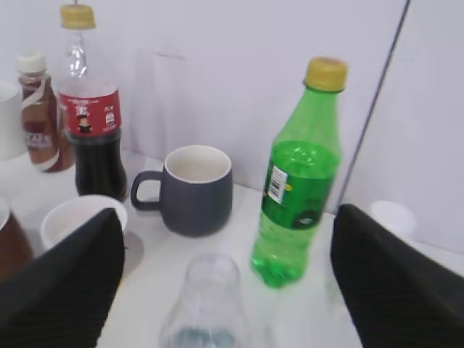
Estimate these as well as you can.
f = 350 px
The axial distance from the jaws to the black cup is 235 millimeters.
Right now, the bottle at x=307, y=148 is 179 millimeters from the gripper tips.
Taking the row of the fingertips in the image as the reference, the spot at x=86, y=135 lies above it.
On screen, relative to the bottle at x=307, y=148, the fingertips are lower.
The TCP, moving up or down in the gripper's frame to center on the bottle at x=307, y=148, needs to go 36 millimeters down.
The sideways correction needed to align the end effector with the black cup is 36 millimeters left.
